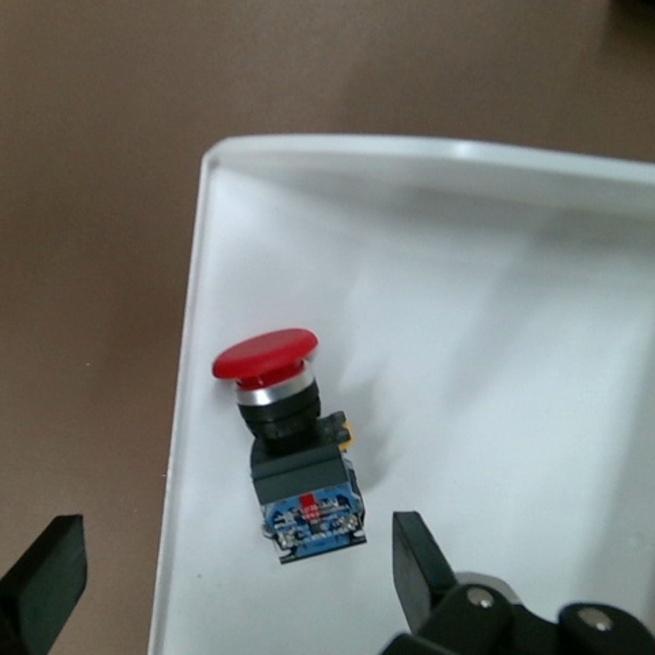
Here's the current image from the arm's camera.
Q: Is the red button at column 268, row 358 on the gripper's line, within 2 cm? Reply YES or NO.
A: NO
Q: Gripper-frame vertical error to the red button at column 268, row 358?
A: up: 4.4 cm
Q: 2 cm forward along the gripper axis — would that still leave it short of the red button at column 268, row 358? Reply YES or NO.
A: YES
